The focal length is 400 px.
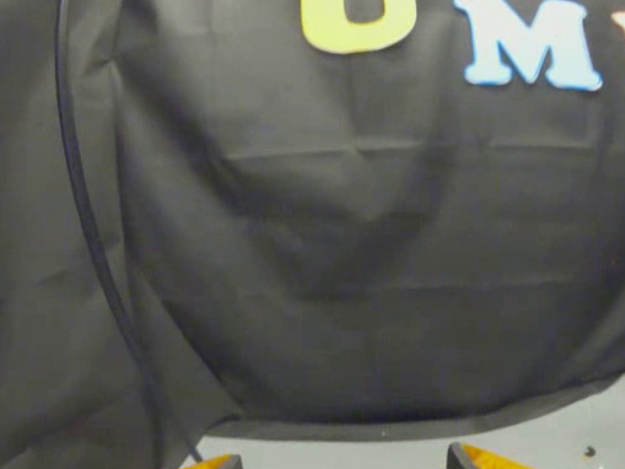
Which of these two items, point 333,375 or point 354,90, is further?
point 333,375

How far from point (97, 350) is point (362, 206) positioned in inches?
33.23

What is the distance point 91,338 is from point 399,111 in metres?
1.03

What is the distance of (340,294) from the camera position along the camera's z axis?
1.04 meters

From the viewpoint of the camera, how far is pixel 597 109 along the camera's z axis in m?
0.76

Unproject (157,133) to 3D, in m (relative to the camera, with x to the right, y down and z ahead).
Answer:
(-0.421, -0.316, 0.980)

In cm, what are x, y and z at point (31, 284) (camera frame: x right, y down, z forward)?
(-67.9, 11.7, 76.2)

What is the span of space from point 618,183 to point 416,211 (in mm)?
583

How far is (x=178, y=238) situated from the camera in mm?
1067

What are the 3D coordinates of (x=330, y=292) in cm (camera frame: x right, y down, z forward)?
(4.9, 17.8, 104.7)

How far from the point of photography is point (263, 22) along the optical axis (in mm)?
872

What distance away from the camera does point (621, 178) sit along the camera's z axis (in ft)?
2.65

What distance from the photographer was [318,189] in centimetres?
95.9

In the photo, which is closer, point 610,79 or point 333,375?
point 610,79

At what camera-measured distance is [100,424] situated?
900mm

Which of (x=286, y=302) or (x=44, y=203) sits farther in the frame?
(x=286, y=302)

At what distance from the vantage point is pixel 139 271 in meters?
1.11

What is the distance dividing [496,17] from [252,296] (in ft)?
3.58

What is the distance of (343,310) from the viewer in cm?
106.1

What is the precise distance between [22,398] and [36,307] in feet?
0.88

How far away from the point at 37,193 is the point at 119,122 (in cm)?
34.0
